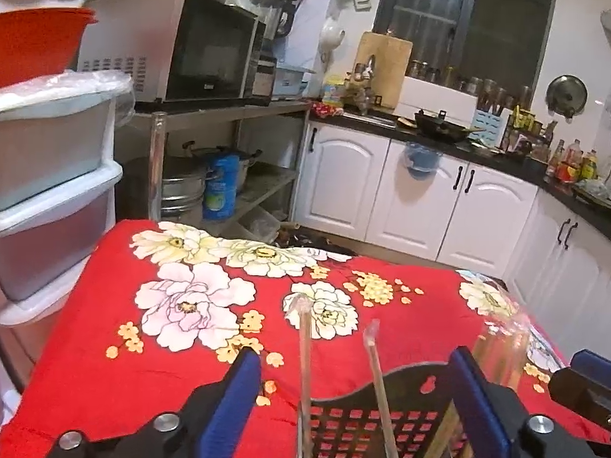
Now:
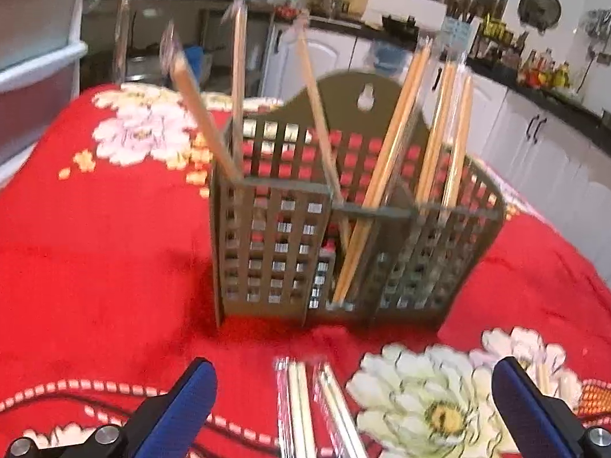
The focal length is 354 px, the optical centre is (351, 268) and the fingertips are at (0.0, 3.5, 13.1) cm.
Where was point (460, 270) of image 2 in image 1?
out of view
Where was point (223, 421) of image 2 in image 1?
out of view
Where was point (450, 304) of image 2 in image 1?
out of view
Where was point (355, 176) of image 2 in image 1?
[410, 435]
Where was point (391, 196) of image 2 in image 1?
out of view
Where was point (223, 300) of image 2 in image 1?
out of view
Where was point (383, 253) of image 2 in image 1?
out of view
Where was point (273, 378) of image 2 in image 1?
out of view
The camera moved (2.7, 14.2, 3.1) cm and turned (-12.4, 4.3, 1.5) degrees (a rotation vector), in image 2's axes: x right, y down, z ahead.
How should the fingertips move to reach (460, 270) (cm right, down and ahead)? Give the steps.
Same point in image 1: out of view, so can't triangulate
Depth ≈ 24.0 cm
Right of the camera ≈ 7.6 cm
Down from the camera ≈ 0.2 cm
Offset = (right, down, depth) - fingertips = (7.6, 0.2, 24.0) - (0.0, 3.5, 13.1) = (7.6, -3.3, 10.9) cm
Would closing now pinch that exact spot? no
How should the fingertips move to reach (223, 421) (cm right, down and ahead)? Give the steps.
Same point in image 1: out of view, so can't triangulate
Depth ≈ 17.4 cm
Right of the camera ≈ -7.1 cm
Down from the camera ≈ 8.5 cm
Offset = (right, down, depth) - fingertips = (-7.1, 8.5, 17.4) - (0.0, 3.5, 13.1) = (-7.1, 5.0, 4.3) cm
Would closing now pinch that exact spot? no
